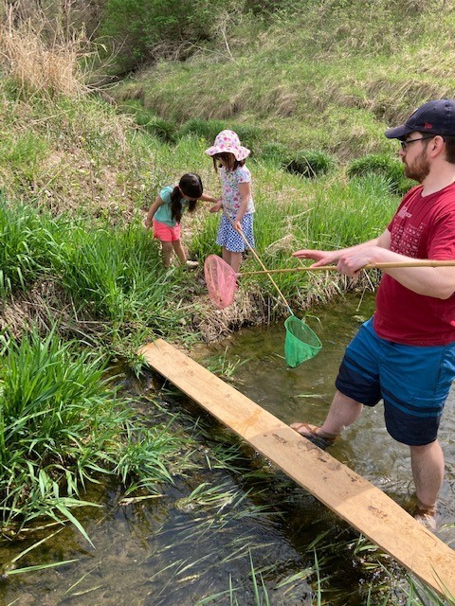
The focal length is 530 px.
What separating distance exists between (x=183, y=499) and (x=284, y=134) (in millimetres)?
9505

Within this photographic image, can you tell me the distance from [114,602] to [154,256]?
2.83 metres

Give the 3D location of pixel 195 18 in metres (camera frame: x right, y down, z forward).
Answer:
(-1.16, -10.37, 19.44)

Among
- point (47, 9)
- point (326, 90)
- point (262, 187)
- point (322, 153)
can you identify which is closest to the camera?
point (262, 187)

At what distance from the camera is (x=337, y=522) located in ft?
8.57

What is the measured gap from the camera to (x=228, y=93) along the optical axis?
45.5ft

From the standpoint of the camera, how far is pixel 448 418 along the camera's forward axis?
3512mm

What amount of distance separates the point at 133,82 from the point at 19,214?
1615 cm

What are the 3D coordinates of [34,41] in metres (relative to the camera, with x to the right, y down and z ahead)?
(-2.15, -2.93, 5.96)

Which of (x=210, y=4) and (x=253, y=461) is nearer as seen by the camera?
(x=253, y=461)

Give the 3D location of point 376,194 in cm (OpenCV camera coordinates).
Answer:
(184, -134, 659)

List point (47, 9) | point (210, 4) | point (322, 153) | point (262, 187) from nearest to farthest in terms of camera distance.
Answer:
point (262, 187)
point (47, 9)
point (322, 153)
point (210, 4)

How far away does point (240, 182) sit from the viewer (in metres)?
4.33

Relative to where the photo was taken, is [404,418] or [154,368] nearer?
[404,418]

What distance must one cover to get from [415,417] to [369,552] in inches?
27.0

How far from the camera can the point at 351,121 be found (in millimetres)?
10492

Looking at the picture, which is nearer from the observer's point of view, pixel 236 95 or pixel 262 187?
pixel 262 187

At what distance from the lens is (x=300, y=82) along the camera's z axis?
41.2ft

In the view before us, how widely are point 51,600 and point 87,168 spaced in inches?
165

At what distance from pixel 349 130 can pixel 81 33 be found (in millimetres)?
5657

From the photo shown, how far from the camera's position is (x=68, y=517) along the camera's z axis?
7.76 ft

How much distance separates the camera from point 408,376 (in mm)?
2299

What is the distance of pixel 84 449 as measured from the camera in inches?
105
